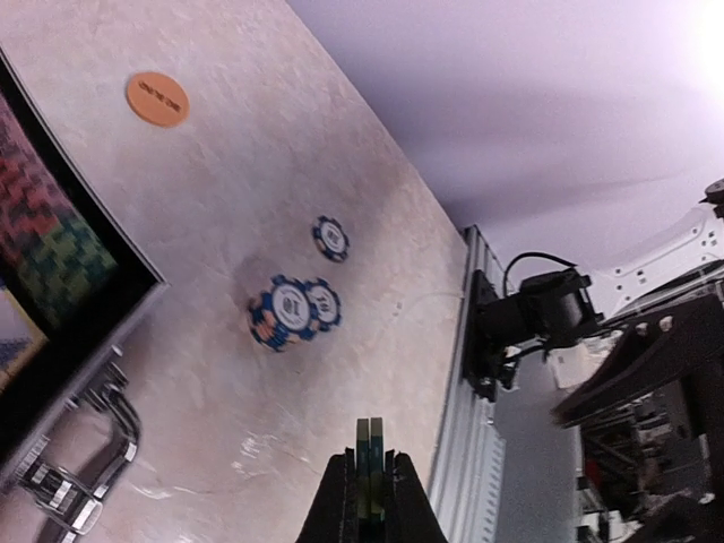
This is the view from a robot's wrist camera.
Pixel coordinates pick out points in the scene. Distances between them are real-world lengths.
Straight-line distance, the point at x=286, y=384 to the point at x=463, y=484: 22.5 cm.
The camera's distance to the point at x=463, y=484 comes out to 34.3 cm.
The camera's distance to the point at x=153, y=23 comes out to 24.8 cm.
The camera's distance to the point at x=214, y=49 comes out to 29.8 cm.
